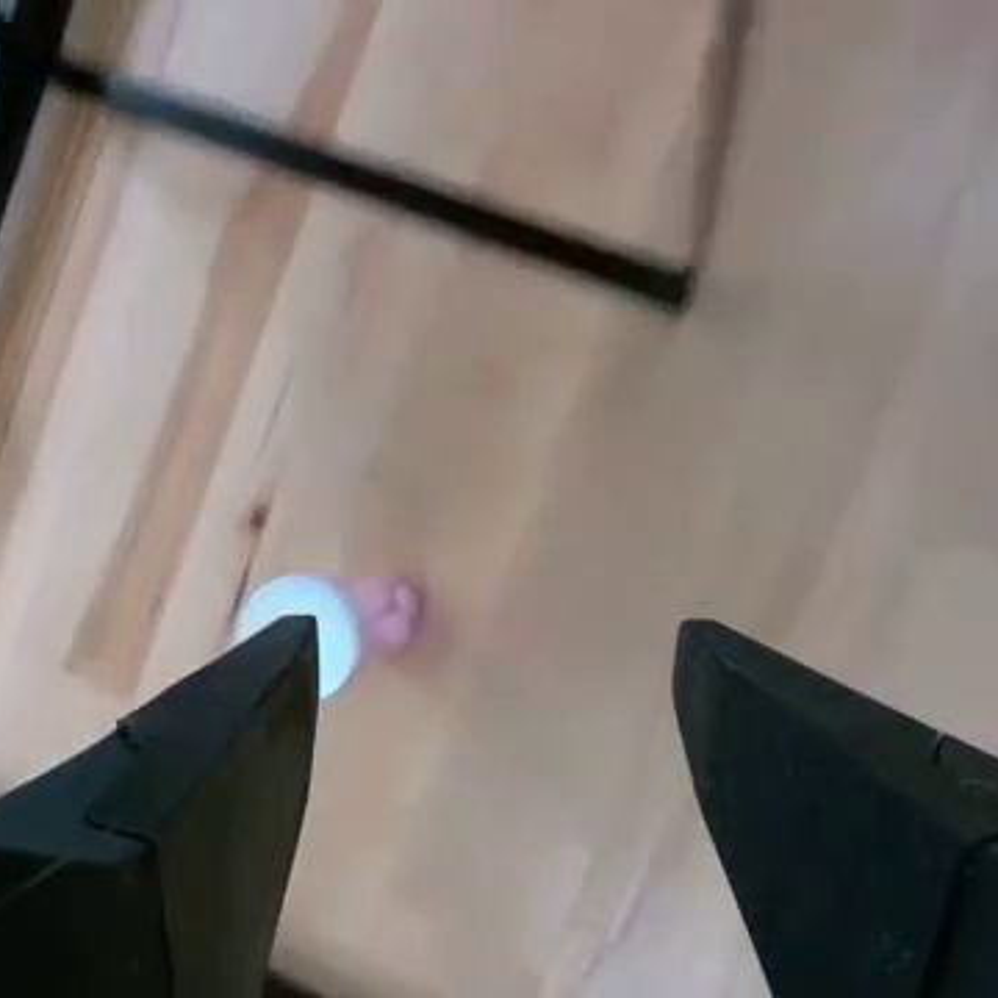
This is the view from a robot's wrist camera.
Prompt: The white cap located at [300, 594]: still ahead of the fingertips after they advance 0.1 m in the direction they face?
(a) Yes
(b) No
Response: b

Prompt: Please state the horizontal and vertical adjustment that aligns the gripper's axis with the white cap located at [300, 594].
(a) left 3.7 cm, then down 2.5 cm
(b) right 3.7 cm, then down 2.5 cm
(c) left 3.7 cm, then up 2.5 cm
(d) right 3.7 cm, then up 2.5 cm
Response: a

